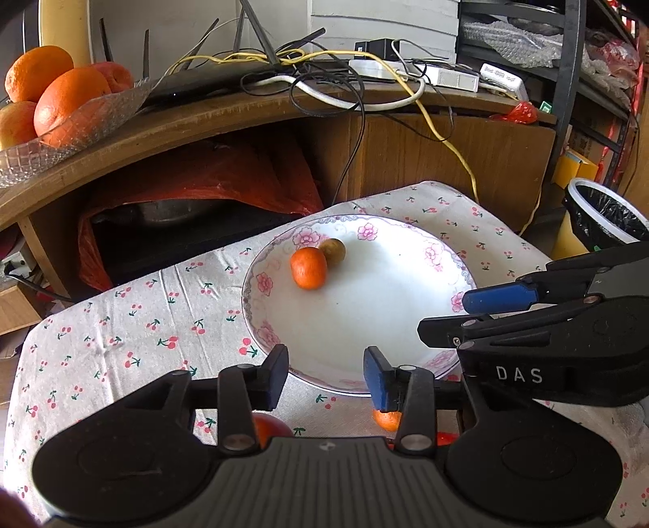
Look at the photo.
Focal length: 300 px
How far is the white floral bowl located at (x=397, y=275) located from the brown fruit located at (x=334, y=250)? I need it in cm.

6.1 cm

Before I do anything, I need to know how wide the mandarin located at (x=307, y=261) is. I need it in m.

0.029 m

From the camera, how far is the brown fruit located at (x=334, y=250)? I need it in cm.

25.9 cm

